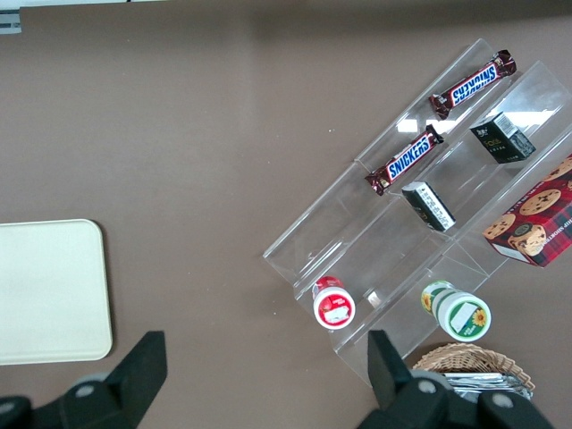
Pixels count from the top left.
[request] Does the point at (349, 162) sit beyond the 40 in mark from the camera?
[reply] No
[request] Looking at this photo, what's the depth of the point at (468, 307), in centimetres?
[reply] About 38.1 cm
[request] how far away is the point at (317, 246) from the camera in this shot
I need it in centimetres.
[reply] About 62.8 cm
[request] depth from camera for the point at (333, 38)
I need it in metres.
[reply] About 0.603 m
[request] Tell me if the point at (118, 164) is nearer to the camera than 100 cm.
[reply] Yes
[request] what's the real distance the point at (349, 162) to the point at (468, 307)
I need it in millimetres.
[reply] About 315 mm
